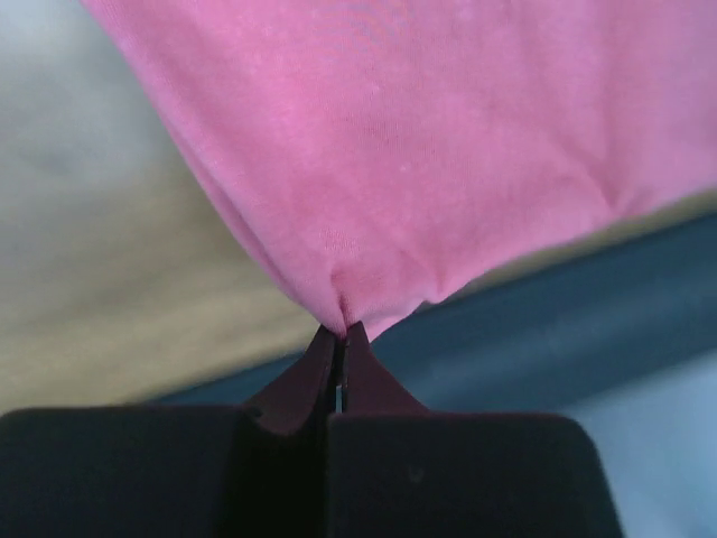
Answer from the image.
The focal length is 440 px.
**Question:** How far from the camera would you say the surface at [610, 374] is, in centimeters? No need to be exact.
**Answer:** 25

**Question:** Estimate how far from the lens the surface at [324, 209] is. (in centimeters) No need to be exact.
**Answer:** 15

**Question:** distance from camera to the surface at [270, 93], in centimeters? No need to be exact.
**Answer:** 14

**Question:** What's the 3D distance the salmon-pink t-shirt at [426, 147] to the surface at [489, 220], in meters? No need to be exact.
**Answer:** 0.04

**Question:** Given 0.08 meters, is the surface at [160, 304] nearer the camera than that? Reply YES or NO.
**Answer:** NO

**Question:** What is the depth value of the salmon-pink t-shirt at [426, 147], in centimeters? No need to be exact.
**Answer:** 16

